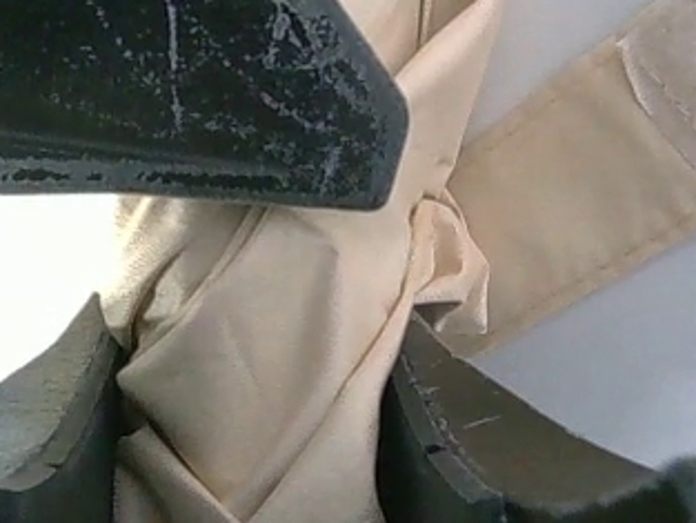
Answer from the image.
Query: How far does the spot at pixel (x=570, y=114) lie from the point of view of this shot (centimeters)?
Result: 13.6 cm
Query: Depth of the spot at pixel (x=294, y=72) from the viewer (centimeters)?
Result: 8.9 cm
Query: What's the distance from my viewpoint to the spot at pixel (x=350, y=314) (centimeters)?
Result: 11.3 cm
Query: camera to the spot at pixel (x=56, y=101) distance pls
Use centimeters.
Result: 8.1 cm
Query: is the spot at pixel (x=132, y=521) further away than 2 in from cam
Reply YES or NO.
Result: YES
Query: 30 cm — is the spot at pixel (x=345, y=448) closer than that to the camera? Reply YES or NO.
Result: YES
